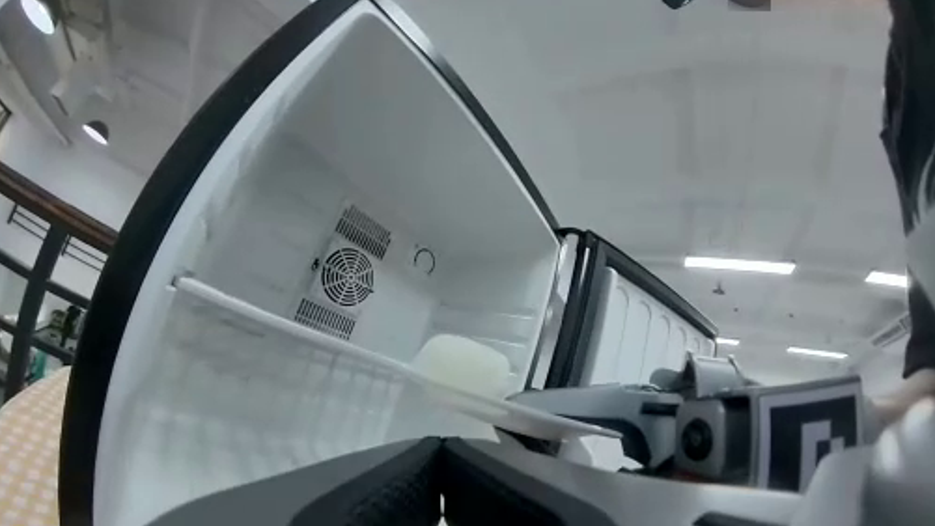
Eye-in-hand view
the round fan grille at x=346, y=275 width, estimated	73 millimeters
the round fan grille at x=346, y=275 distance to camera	386 millimeters
